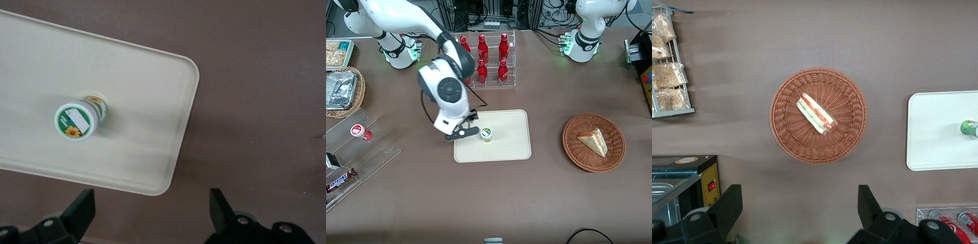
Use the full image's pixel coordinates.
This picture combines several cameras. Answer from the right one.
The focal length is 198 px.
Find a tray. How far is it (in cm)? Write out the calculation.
Position in the image: (937, 132)
Edge pixels: (942, 92), (942, 169)
Apparent size = 169 - 92 = 77 px
Actual size ≈ 25.6 cm
Depth = focal length × actual size / apparent size = 198 × 25.6 / 77 = 65.8 cm
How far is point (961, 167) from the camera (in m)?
0.656
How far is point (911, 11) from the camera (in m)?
0.579
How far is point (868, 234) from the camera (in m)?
0.084
